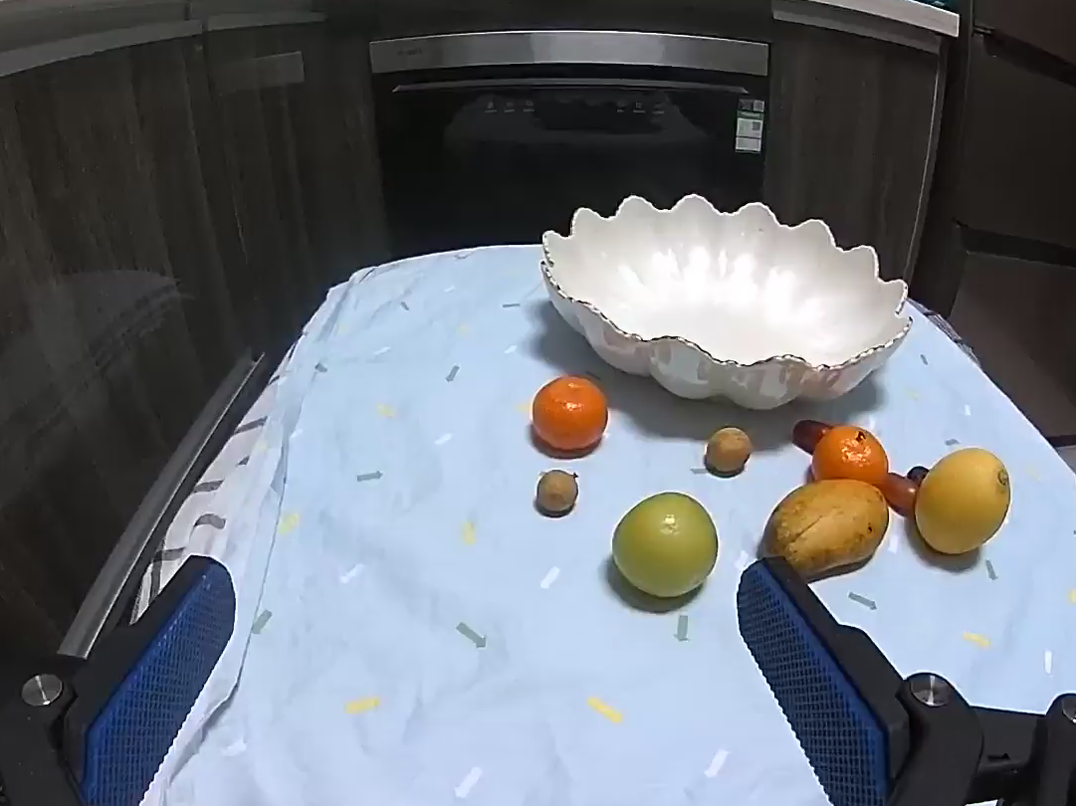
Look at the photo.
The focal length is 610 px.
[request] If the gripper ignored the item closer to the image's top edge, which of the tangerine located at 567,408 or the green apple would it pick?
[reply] the green apple
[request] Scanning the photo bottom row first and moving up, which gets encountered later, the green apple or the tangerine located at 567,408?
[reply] the tangerine
